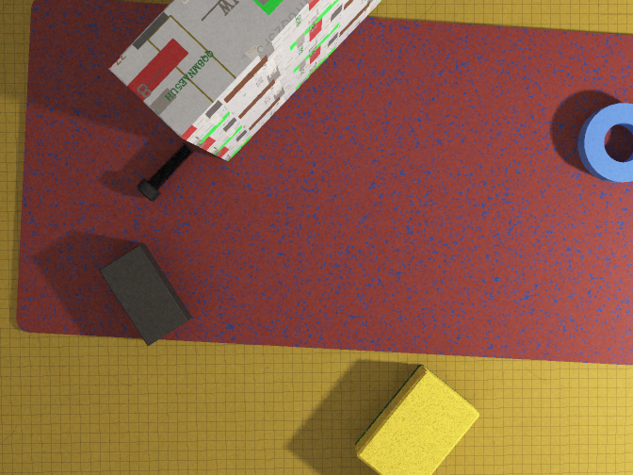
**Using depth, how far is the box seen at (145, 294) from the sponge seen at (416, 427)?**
24.1 centimeters

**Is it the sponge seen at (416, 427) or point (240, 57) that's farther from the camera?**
the sponge seen at (416, 427)

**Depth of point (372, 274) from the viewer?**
78.1 centimeters

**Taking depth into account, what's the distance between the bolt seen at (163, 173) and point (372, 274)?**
18.9 centimeters

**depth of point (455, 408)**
75.3 centimeters

